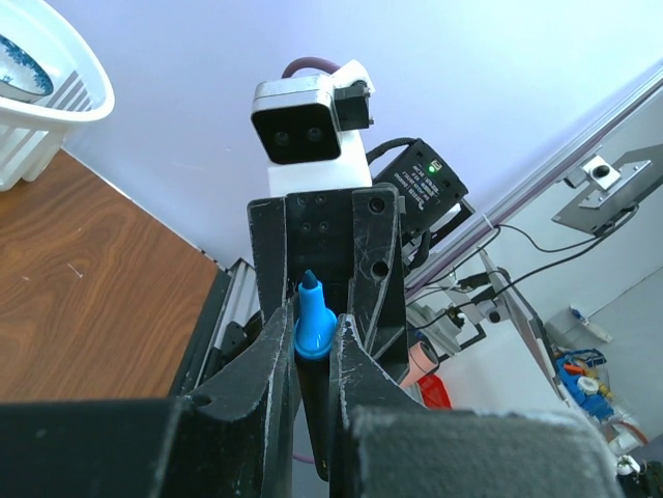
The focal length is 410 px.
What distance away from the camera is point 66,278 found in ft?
1.633

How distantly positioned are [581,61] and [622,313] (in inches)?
96.84

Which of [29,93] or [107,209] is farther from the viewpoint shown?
[107,209]

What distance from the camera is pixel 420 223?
11.20 inches

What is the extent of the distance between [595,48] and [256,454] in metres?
0.841

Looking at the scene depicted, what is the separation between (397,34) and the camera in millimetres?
658

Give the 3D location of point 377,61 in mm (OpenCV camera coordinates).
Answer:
(66, -321, 677)

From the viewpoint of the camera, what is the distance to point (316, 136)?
0.212 meters

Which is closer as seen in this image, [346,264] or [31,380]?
[346,264]

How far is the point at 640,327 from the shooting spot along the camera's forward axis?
245.7cm

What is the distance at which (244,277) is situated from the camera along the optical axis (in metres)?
0.814

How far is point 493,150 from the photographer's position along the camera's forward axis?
752 millimetres

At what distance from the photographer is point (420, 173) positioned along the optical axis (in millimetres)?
280

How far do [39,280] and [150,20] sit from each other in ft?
1.453

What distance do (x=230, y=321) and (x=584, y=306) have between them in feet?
8.961

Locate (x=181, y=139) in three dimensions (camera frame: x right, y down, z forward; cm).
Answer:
(-28.3, -20.4, 72.8)

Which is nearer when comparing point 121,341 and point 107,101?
point 121,341
